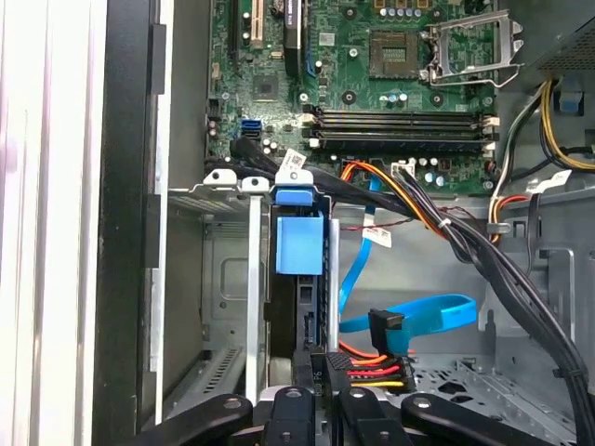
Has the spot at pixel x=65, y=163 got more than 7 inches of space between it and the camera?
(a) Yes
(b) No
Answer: (a)
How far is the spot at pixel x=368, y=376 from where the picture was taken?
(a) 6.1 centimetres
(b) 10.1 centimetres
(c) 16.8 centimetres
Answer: (c)
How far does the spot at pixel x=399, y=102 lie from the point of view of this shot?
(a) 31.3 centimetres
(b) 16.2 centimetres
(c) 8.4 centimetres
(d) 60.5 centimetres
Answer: (a)
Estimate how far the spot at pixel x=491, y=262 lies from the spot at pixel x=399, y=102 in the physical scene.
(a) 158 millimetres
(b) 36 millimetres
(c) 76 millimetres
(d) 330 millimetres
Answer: (a)
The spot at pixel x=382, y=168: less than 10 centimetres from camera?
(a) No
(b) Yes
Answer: (a)
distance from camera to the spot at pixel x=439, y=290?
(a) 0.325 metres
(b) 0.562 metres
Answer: (a)
